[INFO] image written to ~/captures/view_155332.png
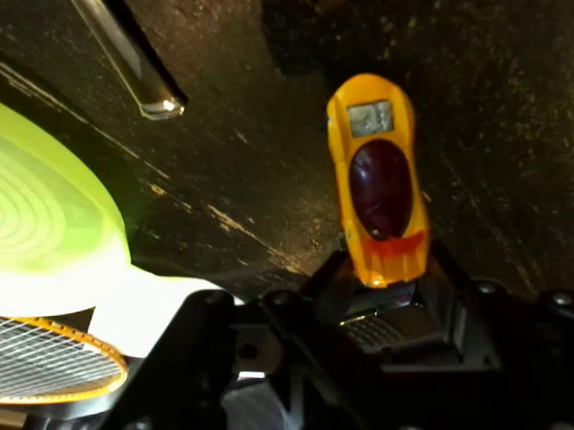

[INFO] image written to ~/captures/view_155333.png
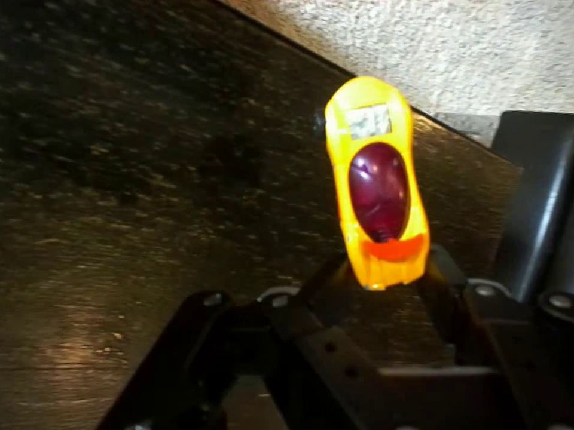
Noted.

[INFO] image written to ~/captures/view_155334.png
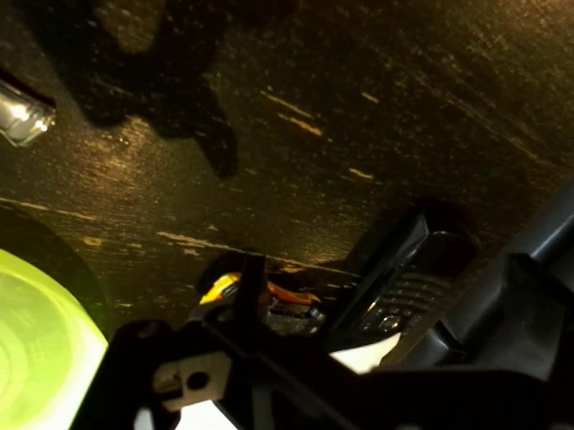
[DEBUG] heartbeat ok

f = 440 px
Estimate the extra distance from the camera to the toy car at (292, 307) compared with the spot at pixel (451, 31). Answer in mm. 62 mm
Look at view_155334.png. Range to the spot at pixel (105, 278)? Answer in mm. 194 mm
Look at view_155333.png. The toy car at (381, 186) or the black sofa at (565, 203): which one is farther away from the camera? the black sofa
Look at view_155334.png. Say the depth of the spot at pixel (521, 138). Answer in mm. 231 mm
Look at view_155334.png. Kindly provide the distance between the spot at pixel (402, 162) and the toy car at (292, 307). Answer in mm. 97 mm
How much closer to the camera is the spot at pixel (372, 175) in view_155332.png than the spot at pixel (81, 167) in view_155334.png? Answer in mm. 23 mm
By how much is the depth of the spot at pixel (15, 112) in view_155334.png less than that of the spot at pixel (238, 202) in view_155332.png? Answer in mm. 78 mm
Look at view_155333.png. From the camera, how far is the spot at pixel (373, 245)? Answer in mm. 144 mm
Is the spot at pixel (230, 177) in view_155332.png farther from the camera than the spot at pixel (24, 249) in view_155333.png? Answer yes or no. yes
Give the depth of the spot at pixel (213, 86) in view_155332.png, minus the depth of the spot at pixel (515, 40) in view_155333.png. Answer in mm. -708 mm
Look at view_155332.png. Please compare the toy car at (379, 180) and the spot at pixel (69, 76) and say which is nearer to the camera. the toy car at (379, 180)
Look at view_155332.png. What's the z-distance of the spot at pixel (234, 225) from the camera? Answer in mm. 235 mm
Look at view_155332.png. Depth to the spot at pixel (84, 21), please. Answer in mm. 145 mm
